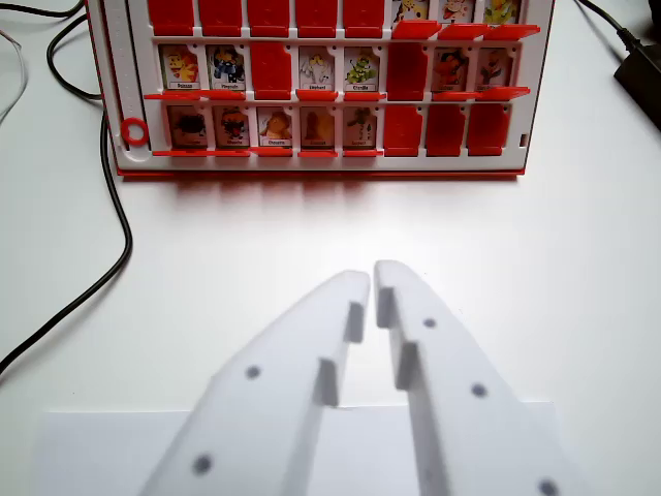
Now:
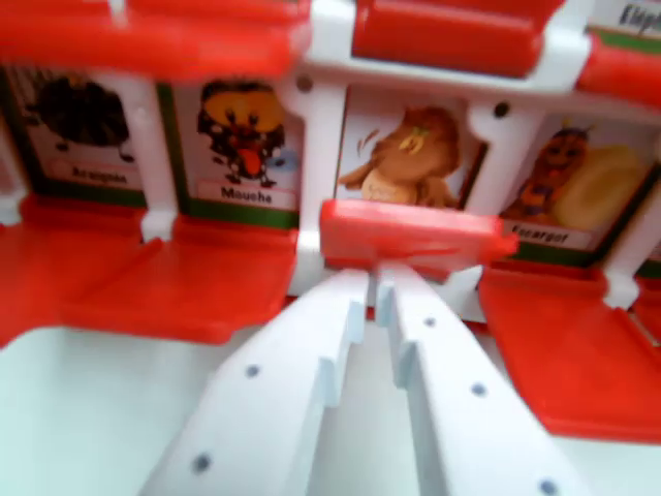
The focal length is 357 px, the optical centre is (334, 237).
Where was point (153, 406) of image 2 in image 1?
[209, 213]
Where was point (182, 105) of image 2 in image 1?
[217, 117]
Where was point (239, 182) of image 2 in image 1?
[232, 137]
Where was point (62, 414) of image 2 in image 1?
[177, 219]
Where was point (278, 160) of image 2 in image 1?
[242, 129]
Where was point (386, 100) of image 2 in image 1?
[266, 109]
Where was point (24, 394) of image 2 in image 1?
[163, 215]
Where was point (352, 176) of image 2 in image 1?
[263, 131]
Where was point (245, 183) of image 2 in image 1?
[234, 137]
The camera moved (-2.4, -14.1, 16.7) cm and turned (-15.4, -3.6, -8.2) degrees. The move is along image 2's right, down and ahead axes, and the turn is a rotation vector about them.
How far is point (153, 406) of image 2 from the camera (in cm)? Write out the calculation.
In image 1: (209, 213)
Lens distortion: small
Corrected for the turn = (209, 213) rotated by (15.4, 3.6, 8.2) degrees = (239, 97)
Parallax in y = 97 - 406 = -309 px
Pixels from centre = 97 - 237 = -140 px
Depth = (focal length × move down - pixels from centre × move ahead) / parallax = (357 × (-14.1) - (-140) × 16.7) / (-309) = (-5033.7 - (-2338)) / (-309) = -2695.7 / (-309) = 8.7 cm
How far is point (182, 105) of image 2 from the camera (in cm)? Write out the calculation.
In image 1: (217, 117)
Lens distortion: small
Corrected for the turn = (217, 117) rotated by (15.4, 3.6, 8.2) degrees = (254, -17)
Parallax in y = -17 - 105 = -122 px
Pixels from centre = -17 - 237 = -254 px
Depth = (focal length × move down - pixels from centre × move ahead) / parallax = (357 × (-14.1) - (-254) × 16.7) / (-122) = (-5033.7 - (-4241.8)) / (-122) = -791.9 / (-122) = 6.5 cm
